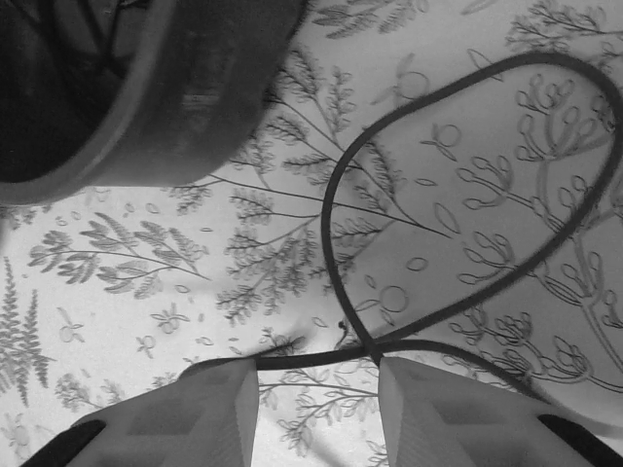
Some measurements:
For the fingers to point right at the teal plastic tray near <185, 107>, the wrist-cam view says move up.
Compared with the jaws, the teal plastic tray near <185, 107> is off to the left.
